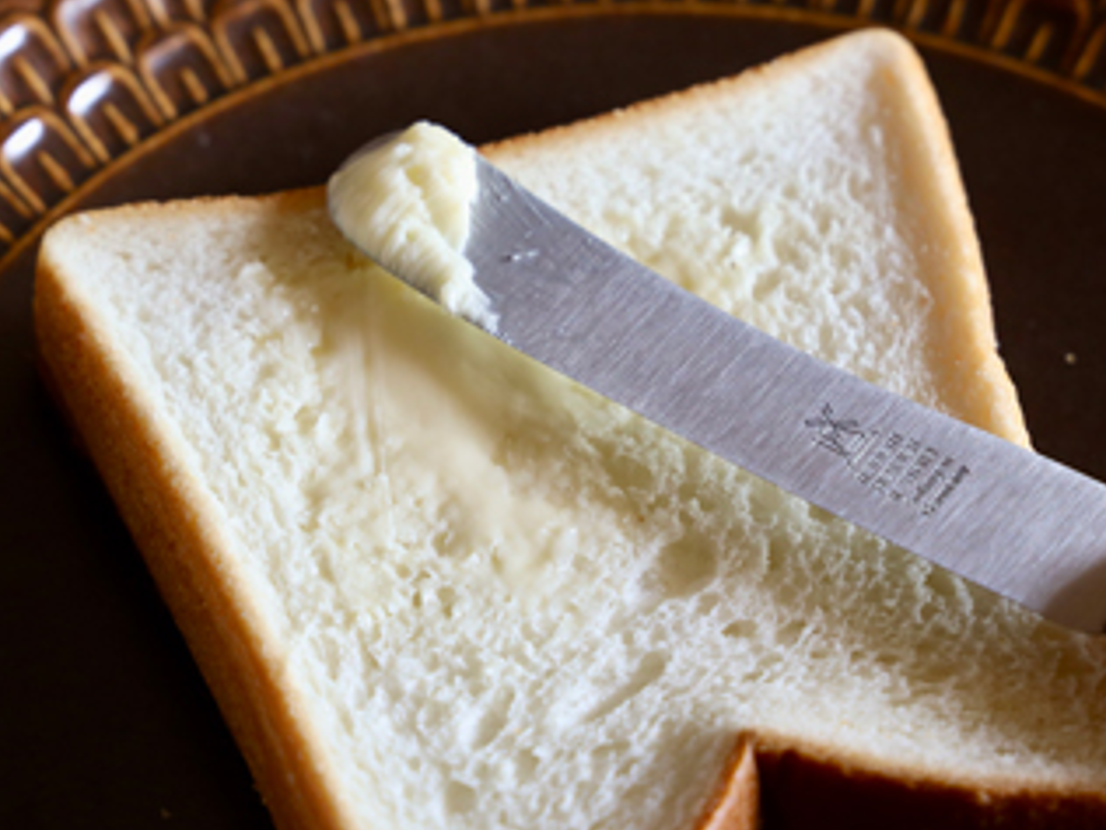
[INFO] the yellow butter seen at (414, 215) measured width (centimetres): 2
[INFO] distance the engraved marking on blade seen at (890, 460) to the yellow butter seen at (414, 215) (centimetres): 7
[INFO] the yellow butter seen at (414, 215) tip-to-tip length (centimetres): 3
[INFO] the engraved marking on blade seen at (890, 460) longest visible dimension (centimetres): 2
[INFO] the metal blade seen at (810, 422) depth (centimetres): 33
